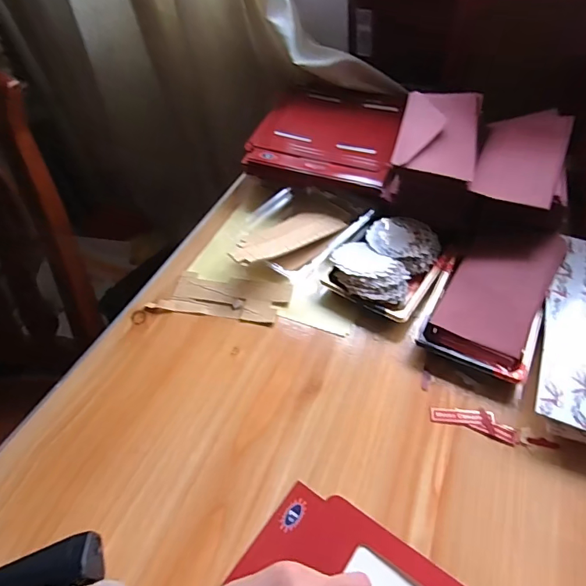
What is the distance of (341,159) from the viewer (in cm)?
65.3

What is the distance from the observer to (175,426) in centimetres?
44.4

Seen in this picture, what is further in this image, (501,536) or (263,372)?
(263,372)

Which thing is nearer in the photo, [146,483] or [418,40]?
[146,483]

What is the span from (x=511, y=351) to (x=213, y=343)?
31.6 cm

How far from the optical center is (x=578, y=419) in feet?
1.306

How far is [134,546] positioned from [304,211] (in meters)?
0.438

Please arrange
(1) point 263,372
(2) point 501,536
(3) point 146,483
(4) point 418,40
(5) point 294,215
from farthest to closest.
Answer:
(4) point 418,40, (5) point 294,215, (1) point 263,372, (3) point 146,483, (2) point 501,536

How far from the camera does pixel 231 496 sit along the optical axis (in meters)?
0.396

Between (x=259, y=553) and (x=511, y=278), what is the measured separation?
384 millimetres

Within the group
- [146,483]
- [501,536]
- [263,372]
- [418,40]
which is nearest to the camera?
[501,536]

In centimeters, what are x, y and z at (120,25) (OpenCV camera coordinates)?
(-33.8, -52.5, 89.8)

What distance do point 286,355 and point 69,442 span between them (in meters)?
0.224

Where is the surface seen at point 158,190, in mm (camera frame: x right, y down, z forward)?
(-348, -267, 1192)

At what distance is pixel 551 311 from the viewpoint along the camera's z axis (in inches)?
18.90

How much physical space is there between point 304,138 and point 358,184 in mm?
124

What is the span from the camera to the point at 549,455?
408 millimetres

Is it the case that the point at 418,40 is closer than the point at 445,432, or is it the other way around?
the point at 445,432

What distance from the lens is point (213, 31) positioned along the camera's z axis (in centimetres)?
78.8

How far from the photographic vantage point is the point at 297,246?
571 millimetres

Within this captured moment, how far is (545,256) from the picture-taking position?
0.514m

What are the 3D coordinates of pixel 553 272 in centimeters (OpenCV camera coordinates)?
(29.3, -2.4, 50.7)

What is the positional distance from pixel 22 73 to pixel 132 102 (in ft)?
0.723
